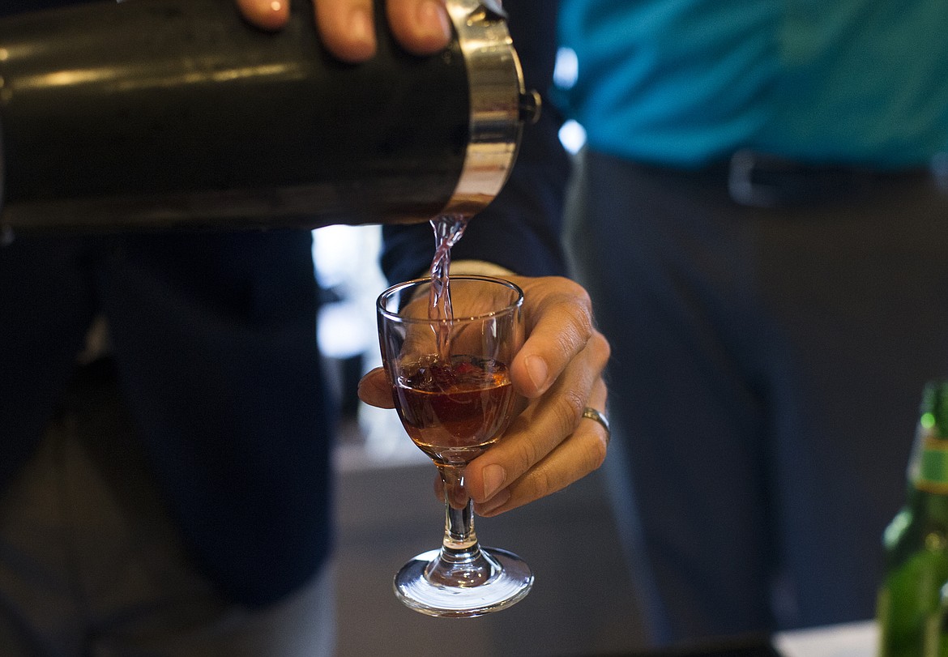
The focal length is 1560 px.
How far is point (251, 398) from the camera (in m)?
0.816
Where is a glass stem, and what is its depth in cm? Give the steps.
Position in the image: (460, 539)
Endpoints: (452, 466), (463, 586)
Size in the image = √((463 - 452)² + (586 - 466)²) = 121 px
Real size ≈ 4.6 cm
Depth = focal length × real size / size in the image = 1560 × 4.6 / 121 = 59.3 cm
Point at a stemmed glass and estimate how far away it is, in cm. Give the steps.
Position in the image: (456, 427)
Endpoints: (450, 279), (464, 614)
Size in the image = √((464 - 450)² + (614 - 279)²) = 335 px
Real size ≈ 12.8 cm
Depth = focal length × real size / size in the image = 1560 × 12.8 / 335 = 59.6 cm
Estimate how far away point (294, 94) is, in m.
0.519
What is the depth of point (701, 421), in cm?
125.8
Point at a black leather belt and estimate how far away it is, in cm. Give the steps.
Position in the image: (796, 180)
Endpoints: (727, 180), (926, 172)
Size in the image = √((926 - 727)² + (180 - 172)²) = 199 px
Real size ≈ 15.0 cm
Depth = focal length × real size / size in the image = 1560 × 15.0 / 199 = 117.6 cm
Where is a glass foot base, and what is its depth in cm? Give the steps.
Position in the image: (461, 594)
Endpoints: (395, 591), (531, 581)
Size in the image = √((531 - 395)² + (591 - 581)²) = 136 px
Real size ≈ 5.0 cm
Depth = focal length × real size / size in the image = 1560 × 5.0 / 136 = 57.4 cm
